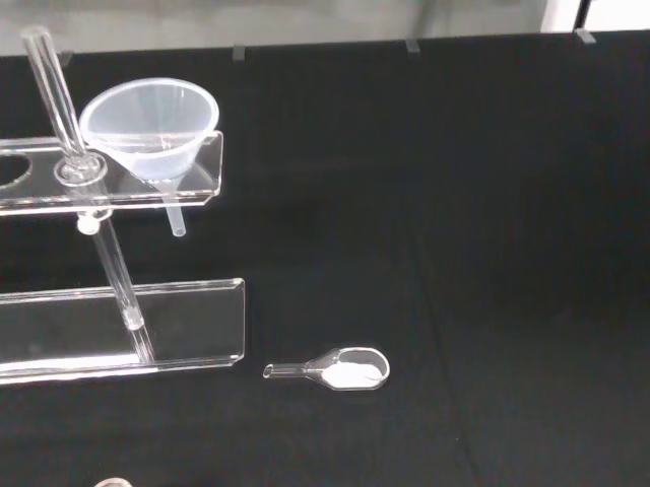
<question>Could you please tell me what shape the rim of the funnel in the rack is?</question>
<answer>Round, like a circle</answer>
<question>Out of the surface at (490, 157) and the surface at (154, 414), which one is the farther away?</question>
<answer>surface at (490, 157)</answer>
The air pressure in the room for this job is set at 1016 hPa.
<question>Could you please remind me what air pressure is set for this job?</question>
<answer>The air pressure for this job is set at 1016 hPa.</answer>
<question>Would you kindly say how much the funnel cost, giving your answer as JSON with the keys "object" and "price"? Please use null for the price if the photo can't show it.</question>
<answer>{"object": "funnel", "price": null}</answer>
<question>Which is the more distant of the base plate at (198, 323) and the funnel at (153, 126)?</question>
<answer>base plate</answer>
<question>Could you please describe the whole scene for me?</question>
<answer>A clear rack stands on the left of a black surface, holding a translucent funnel and a clear glass tube. To the right of the rack lies a small clear scoop-like vessel with something white in it. A pale grey area is visible beyond the far edge of the black surface.</answer>
